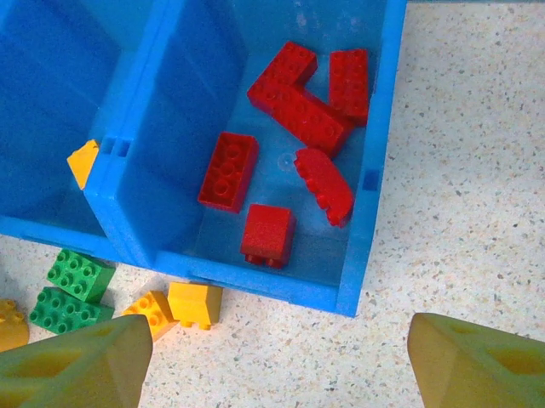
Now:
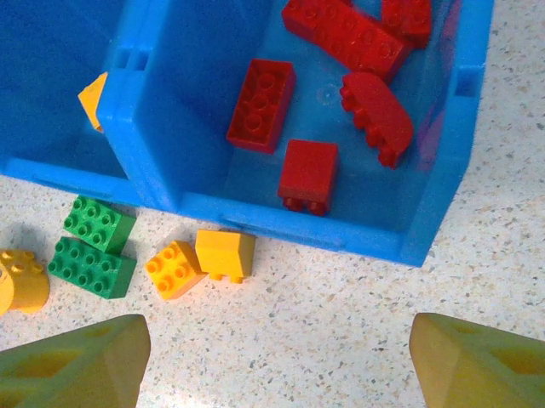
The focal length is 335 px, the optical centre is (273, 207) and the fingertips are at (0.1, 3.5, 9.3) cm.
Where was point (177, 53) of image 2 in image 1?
[155, 138]
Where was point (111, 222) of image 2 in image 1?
[92, 273]
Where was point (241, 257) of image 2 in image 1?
[208, 307]
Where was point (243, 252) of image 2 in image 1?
[210, 301]
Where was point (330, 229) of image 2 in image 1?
[282, 284]
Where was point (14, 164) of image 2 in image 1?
[4, 222]
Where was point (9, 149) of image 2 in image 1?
[2, 209]
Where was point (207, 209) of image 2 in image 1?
[178, 266]
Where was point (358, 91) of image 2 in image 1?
[308, 164]
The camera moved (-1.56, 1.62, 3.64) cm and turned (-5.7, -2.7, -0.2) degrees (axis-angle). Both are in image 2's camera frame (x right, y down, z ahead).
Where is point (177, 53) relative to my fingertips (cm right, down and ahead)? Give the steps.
Same point in image 1: (155, 138)
Lens distortion: small
With the camera's turn undone = (155, 138) rotated by (5.7, 2.7, 0.2) degrees = (170, 103)
Parallax in y = 103 - 53 = 50 px
Pixels from centre = 103 - 207 = -104 px
Depth = (focal length * move down - pixels from centre * move ahead) / parallax = (335 * 1.62 - (-104) * 3.64) / 50 = (542.7 - (-378.56)) / 50 = 921.26 / 50 = 18.4 cm
Right of the camera = (x - centre x) * depth / focal length = (177 - 273) * 18.4 / 335 = -5.3 cm
Down from the camera = (y - centre y) * depth / focal length = (53 - 207) * 18.4 / 335 = -8.5 cm
Offset = (right, down, depth) - fingertips = (-5.3, -8.5, 18.4) - (0.1, 3.5, 9.3) = (-5.4, -12.0, 9.1) cm
Between the fingers? no
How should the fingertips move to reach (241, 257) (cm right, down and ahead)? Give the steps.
Same point in image 1: (208, 307)
Lens distortion: small
With the camera's turn undone = (208, 307) rotated by (5.7, 2.7, 0.2) degrees = (225, 271)
Parallax in x = 225 - 241 = -16 px
Pixels from centre = 225 - 273 = -48 px
Depth = (focal length * move right - pixels from centre * move ahead) / parallax = (335 * (-1.56) - (-48) * 3.64) / (-16) = (-522.6 - (-174.72)) / (-16) = -347.88 / (-16) = 21.7 cm
Right of the camera = (x - centre x) * depth / focal length = (241 - 273) * 21.7 / 335 = -2.1 cm
Down from the camera = (y - centre y) * depth / focal length = (257 - 207) * 21.7 / 335 = 3.2 cm
Offset = (right, down, depth) - fingertips = (-2.1, 3.2, 21.7) - (0.1, 3.5, 9.3) = (-2.2, -0.3, 12.4) cm
Between the fingers? no
